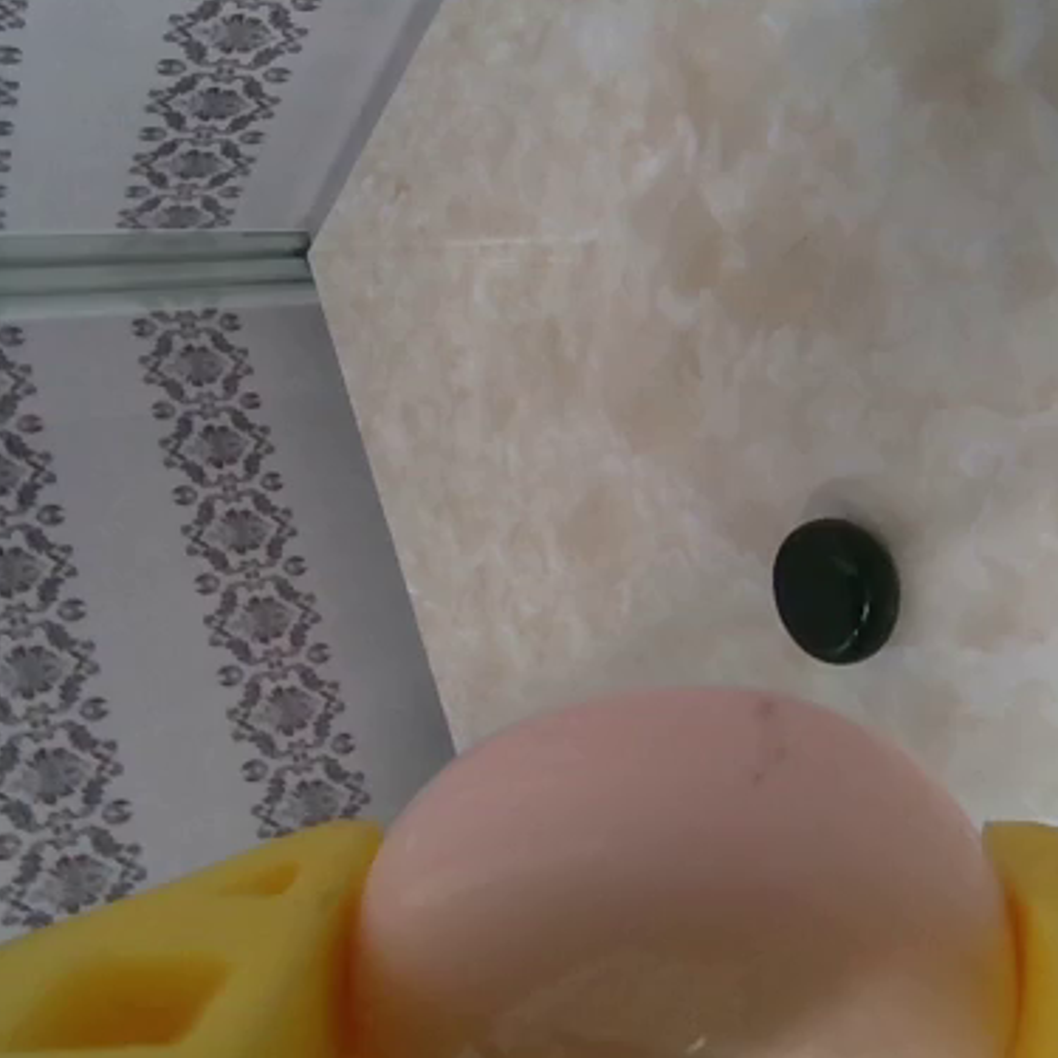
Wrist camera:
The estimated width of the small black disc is 4.3 centimetres.
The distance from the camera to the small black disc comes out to 36.3 centimetres.
